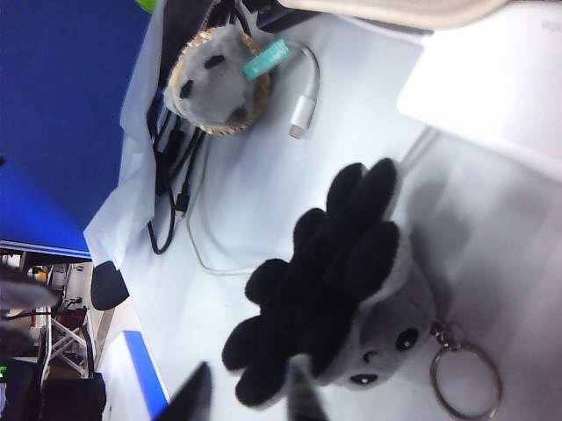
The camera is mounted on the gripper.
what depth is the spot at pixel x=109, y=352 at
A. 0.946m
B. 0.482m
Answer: B
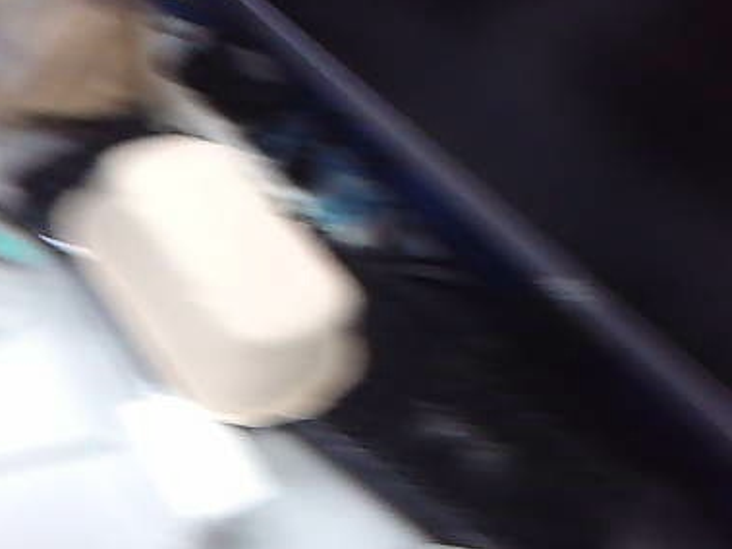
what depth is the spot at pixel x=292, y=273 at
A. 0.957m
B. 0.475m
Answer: B
